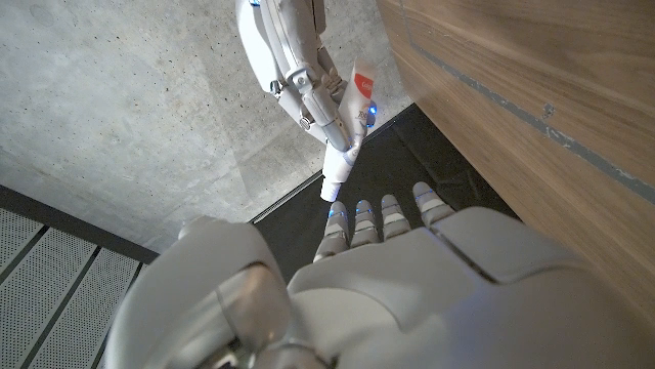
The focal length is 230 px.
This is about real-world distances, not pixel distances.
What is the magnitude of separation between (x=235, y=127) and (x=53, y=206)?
3.054 feet

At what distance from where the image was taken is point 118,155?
92.7 cm

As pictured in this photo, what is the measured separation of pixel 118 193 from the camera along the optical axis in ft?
3.39

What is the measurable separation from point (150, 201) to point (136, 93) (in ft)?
1.58

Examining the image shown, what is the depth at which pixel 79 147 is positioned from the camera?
0.89 m

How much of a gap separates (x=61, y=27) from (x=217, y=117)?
0.45 meters

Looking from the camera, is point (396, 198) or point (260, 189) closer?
point (396, 198)

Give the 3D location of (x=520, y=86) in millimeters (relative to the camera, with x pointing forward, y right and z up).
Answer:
(297, 258, 124)

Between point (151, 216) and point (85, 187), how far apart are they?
26.8cm

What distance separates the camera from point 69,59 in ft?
2.36

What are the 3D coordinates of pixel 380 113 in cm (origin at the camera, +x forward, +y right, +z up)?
(95.4, 24.1, 29.7)

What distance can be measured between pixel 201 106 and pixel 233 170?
0.28 meters

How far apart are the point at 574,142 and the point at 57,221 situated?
5.578 feet

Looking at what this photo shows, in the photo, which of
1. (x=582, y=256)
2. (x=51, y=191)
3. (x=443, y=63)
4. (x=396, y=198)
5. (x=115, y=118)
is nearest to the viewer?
(x=582, y=256)

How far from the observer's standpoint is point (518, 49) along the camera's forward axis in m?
0.27

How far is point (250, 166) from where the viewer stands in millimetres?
1032

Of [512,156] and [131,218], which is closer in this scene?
[512,156]

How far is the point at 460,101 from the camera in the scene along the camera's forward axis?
488mm

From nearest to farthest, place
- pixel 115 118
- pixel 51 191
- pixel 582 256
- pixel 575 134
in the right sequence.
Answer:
pixel 575 134 < pixel 582 256 < pixel 115 118 < pixel 51 191

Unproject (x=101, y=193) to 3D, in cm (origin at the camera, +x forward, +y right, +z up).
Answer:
(102.4, -99.3, -1.1)

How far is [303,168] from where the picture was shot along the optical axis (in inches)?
42.24

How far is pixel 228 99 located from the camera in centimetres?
85.2

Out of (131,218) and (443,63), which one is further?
(131,218)
